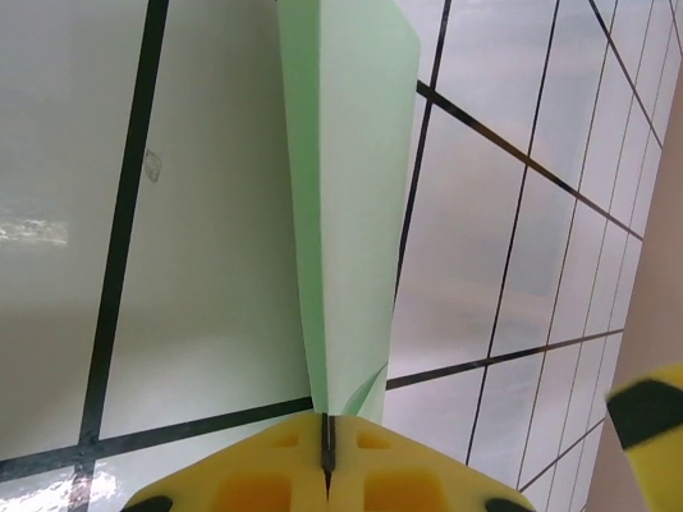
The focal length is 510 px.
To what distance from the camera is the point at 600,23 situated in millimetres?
305

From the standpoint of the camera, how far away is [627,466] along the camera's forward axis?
610mm

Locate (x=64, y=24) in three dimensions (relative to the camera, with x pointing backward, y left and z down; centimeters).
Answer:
(-7.9, 4.4, -3.7)

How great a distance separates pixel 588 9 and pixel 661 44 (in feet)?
0.781

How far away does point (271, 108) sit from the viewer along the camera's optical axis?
4.56 inches

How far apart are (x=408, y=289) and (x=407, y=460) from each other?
0.353 feet

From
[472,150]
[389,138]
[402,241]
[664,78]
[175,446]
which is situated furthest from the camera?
[664,78]

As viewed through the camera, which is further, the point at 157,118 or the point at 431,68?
the point at 431,68

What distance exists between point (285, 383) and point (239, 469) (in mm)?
65

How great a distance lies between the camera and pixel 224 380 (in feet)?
0.389

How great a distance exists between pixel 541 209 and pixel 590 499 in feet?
1.726

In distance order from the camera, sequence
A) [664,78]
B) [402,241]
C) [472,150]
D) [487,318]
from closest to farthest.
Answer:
[402,241], [472,150], [487,318], [664,78]

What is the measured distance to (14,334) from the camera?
81 millimetres

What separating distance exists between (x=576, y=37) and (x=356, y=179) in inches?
8.20

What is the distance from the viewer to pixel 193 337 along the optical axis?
110mm

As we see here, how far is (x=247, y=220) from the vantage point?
0.380ft

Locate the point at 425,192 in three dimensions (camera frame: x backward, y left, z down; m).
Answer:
(-0.177, -0.029, -0.022)

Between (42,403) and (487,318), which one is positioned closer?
(42,403)

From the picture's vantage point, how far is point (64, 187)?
0.083 metres

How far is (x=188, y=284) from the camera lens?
10.6 centimetres

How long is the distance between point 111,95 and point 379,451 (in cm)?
7.4

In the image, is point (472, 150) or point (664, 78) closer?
point (472, 150)

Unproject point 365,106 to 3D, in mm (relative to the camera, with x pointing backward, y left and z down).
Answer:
(-134, -6, -39)
